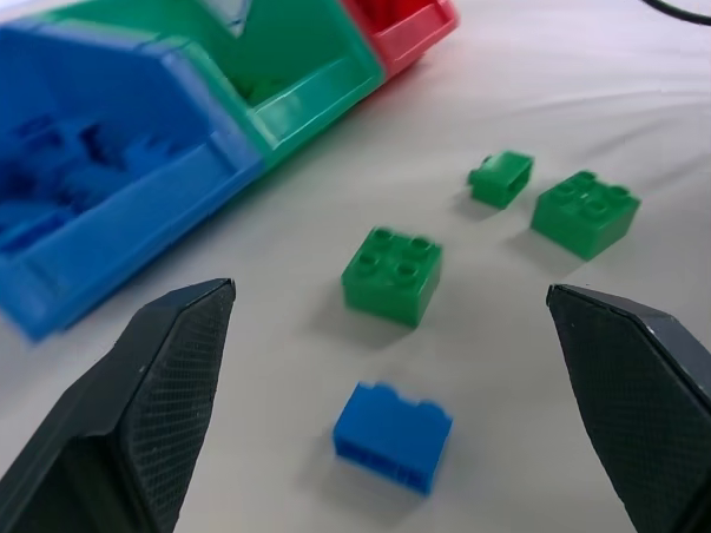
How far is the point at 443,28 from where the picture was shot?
34.9cm

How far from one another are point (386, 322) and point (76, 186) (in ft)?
0.59

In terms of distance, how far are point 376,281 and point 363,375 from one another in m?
0.04

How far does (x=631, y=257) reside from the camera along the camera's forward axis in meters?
0.20

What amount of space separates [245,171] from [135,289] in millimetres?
73

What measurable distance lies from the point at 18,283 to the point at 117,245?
0.03m

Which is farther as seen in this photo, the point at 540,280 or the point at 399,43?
the point at 399,43

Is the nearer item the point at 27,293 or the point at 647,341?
the point at 647,341

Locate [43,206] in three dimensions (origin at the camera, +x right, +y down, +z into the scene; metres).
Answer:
(-0.161, -0.031, 0.239)

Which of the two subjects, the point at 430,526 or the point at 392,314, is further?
the point at 392,314

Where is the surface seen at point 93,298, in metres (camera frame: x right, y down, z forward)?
(-0.096, 0.012, 0.170)

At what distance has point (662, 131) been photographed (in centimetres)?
27.5

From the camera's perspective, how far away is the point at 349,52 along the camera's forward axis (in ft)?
0.95

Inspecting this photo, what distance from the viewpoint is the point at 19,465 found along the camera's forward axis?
0.06 metres

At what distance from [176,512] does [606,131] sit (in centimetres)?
30.1

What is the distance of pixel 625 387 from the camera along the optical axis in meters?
0.07

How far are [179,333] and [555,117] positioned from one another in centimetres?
29.4

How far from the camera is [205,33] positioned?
32.4 cm

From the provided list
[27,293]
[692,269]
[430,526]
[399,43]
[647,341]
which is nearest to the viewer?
[647,341]

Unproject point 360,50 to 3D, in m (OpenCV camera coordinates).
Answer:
(0.003, -0.134, 0.287)

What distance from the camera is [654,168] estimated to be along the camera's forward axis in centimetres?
24.9

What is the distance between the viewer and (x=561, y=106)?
308 millimetres

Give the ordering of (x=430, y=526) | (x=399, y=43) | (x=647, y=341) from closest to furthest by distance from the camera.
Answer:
(x=647, y=341)
(x=430, y=526)
(x=399, y=43)
